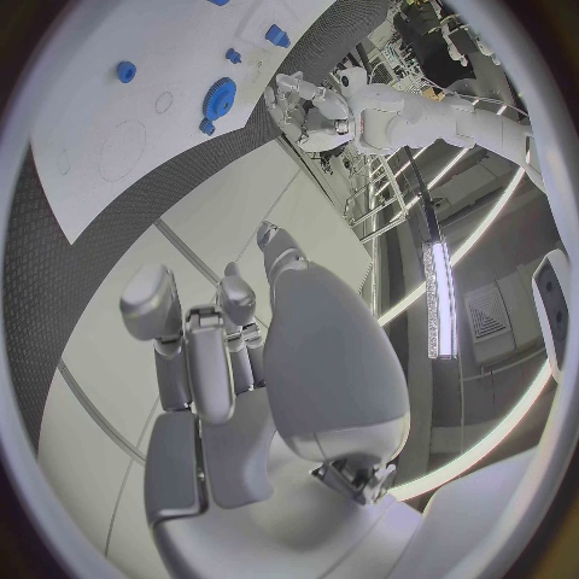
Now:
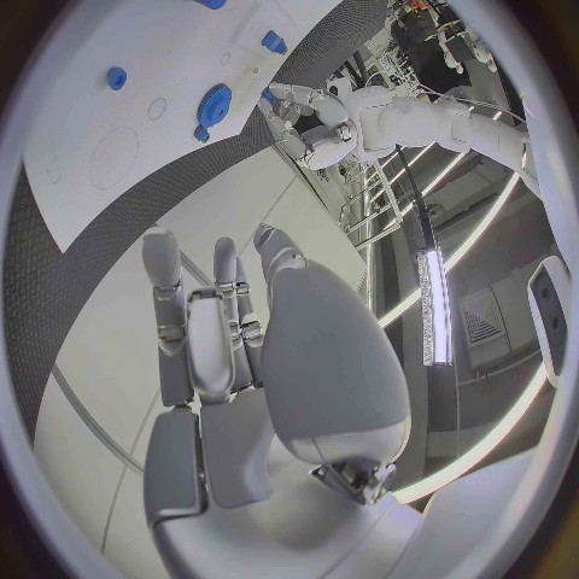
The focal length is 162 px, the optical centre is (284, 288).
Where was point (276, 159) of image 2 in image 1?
[281, 153]
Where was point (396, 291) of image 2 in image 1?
[401, 284]
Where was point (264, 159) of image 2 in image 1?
[269, 152]
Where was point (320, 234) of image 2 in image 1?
[325, 227]
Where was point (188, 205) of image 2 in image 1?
[193, 199]
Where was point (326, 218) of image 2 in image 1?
[331, 211]
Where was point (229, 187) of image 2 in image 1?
[234, 181]
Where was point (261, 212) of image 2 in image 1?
[266, 206]
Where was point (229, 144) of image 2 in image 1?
[234, 137]
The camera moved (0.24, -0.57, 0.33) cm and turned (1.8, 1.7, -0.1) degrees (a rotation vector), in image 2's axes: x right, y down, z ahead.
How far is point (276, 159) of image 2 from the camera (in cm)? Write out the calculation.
Same point in image 1: (281, 153)
Lens distortion: too large to triangulate
Estimated depth: about 112.1 cm
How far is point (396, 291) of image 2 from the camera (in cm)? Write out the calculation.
Same point in image 1: (401, 284)
Lens distortion: too large to triangulate
Estimated depth: about 223.3 cm
